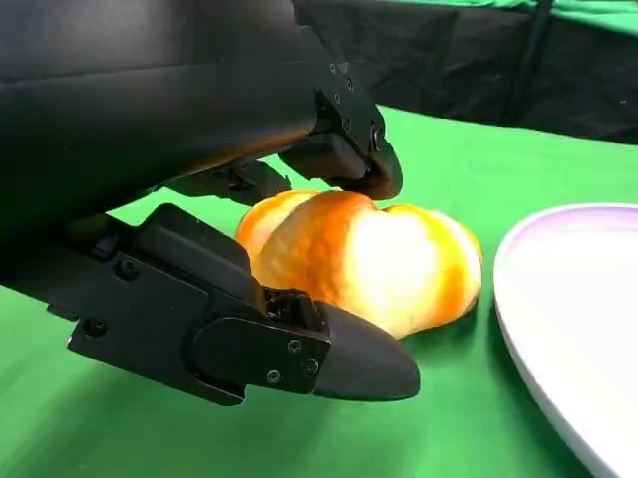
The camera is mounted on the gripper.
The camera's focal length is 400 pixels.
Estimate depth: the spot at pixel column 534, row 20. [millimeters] 595
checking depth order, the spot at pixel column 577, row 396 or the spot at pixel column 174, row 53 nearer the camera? spot at pixel column 174, row 53
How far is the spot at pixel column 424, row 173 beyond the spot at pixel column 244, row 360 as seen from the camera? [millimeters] 211
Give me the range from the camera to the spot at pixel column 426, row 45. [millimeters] 697
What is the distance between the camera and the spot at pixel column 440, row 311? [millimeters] 136
